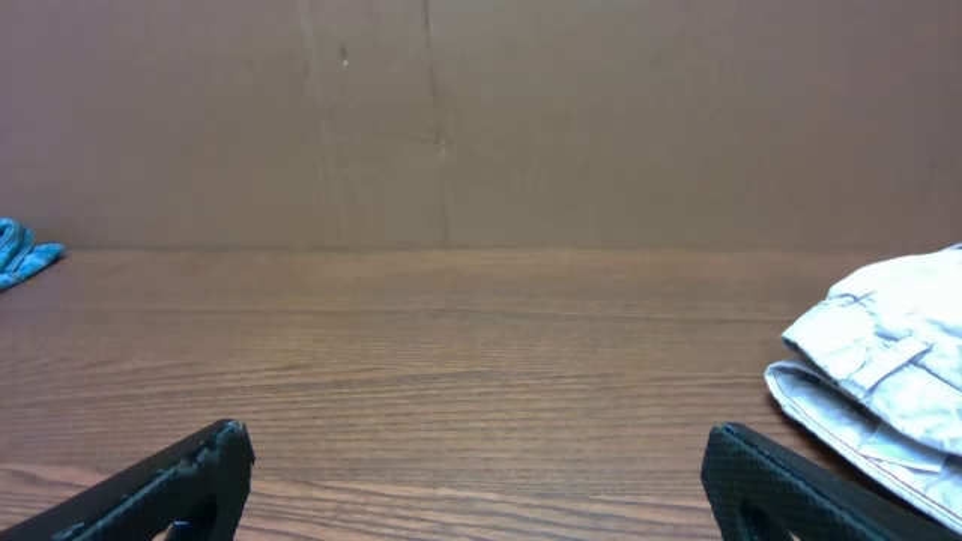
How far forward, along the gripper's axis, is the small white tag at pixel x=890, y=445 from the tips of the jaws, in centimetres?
Roughly 14.0 cm ahead of the tips.
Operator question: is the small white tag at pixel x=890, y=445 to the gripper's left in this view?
No.
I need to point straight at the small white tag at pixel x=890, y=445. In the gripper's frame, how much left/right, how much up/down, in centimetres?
Go 23.7 cm to the right and 13.7 cm down.
